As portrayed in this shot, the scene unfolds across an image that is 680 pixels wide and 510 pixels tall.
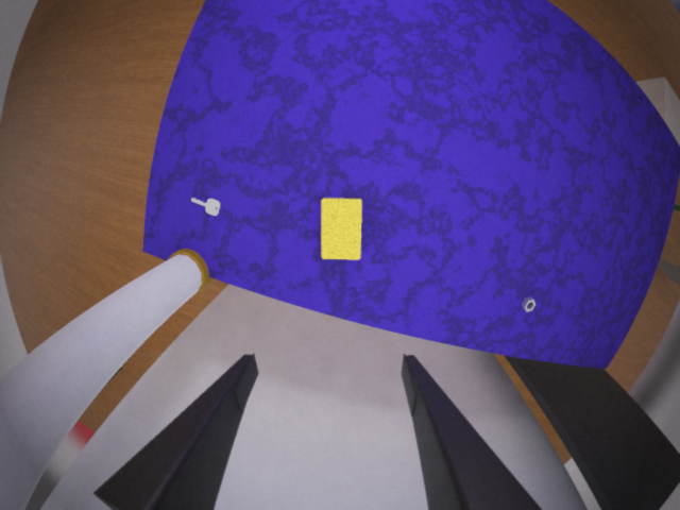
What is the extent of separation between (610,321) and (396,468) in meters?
0.708

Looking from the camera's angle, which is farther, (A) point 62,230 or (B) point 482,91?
(A) point 62,230

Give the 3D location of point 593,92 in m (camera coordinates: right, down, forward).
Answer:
(0.539, -0.345, 0.319)

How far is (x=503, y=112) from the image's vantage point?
0.360m

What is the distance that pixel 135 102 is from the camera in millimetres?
1167

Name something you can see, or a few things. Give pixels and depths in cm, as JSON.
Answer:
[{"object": "nut", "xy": [527, 302], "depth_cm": 44.5}, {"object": "sponge", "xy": [341, 227], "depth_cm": 40.3}, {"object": "key", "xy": [209, 205], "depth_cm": 42.3}]

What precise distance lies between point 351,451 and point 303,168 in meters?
0.641

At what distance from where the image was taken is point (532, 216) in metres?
0.409

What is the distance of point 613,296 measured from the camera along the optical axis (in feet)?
1.483

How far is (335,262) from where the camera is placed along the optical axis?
44.8cm

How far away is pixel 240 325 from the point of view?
902mm

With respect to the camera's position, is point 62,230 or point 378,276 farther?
point 62,230

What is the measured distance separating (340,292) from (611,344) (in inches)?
33.73

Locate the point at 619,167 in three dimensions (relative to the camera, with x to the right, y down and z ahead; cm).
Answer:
(64.3, -20.1, 35.9)

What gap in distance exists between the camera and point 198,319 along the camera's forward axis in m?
0.844

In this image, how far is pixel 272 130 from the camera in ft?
1.272

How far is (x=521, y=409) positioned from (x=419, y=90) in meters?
1.163

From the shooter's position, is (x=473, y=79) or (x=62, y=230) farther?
(x=62, y=230)
